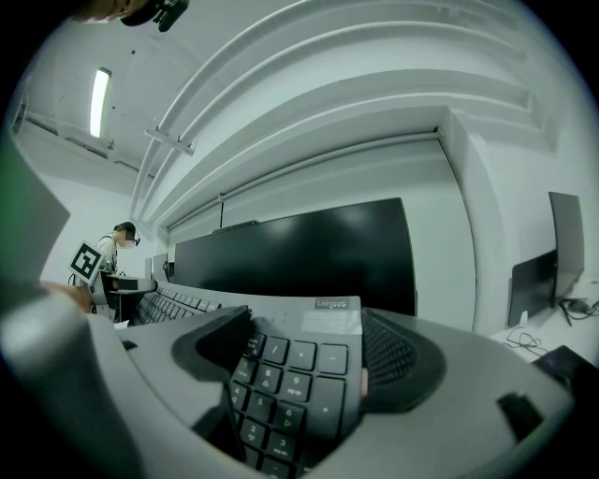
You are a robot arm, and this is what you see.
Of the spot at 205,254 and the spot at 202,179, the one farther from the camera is the spot at 202,179.
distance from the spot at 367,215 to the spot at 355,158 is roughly 80 cm
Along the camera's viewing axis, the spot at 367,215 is 17 cm out.
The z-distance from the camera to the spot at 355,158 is 78 cm.
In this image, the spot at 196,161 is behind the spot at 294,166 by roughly 15 cm.
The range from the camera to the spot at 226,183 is 112 cm.
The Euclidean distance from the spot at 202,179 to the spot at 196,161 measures 19 cm.
